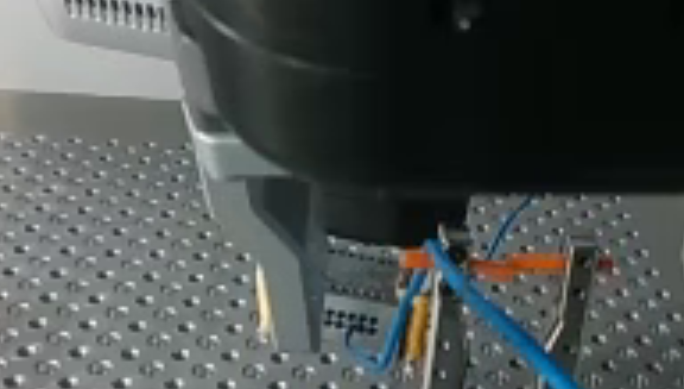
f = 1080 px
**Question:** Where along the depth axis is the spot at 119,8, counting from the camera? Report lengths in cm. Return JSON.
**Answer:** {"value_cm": 27.6}

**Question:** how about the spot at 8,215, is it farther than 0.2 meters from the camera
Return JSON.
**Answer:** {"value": true}

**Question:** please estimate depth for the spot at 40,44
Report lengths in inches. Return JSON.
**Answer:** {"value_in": 44.9}

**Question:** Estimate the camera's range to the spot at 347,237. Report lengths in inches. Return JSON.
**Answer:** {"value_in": 14.6}

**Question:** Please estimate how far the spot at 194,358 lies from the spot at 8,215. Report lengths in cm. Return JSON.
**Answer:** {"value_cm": 15.3}

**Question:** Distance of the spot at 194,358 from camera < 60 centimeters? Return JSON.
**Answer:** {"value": true}

